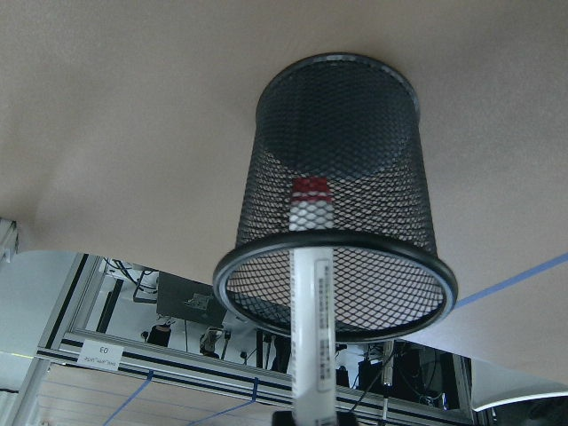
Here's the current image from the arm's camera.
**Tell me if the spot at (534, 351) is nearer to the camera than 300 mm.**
no

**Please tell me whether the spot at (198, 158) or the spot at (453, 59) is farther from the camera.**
the spot at (198, 158)

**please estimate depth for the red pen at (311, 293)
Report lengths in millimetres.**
about 143 mm

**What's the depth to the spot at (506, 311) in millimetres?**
about 405 mm

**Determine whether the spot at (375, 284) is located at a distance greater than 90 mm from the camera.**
yes

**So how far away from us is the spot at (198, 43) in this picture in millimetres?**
about 195 mm

